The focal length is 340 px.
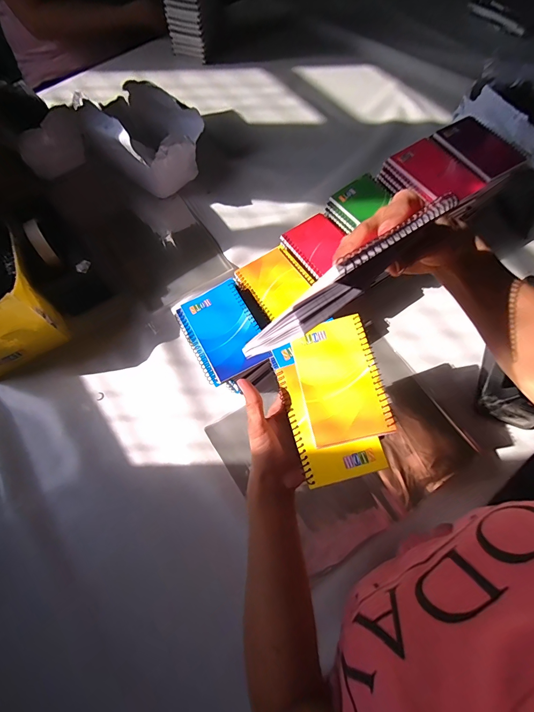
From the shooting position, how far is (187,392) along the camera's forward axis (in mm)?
530

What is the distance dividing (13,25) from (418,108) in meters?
1.049

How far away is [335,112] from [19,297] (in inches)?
29.11

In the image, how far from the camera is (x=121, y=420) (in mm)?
521

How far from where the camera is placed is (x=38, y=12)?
78.7 centimetres

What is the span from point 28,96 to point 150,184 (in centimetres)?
35.9

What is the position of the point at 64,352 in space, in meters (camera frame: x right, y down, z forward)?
(-0.341, -0.006, 0.566)

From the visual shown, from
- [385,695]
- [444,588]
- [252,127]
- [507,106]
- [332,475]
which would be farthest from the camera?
[252,127]

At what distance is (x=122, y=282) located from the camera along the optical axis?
608 mm

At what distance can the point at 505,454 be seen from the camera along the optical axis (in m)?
0.484

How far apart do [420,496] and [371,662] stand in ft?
0.963

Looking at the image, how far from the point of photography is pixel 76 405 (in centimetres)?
52.9

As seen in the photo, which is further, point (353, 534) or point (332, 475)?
point (353, 534)

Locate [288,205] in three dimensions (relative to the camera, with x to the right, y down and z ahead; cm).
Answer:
(4.3, -29.7, 66.4)

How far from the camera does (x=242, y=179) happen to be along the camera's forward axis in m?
0.712

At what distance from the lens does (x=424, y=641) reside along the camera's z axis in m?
0.215

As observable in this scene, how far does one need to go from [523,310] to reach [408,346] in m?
0.264

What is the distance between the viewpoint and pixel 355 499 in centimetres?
47.8

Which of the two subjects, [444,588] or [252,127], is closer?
[444,588]

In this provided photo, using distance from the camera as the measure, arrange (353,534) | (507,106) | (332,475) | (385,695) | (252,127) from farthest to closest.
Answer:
1. (252,127)
2. (507,106)
3. (353,534)
4. (332,475)
5. (385,695)

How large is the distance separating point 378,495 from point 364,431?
19.3cm

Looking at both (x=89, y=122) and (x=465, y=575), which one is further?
(x=89, y=122)

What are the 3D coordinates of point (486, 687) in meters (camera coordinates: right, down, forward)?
(0.117, 0.177, 0.179)
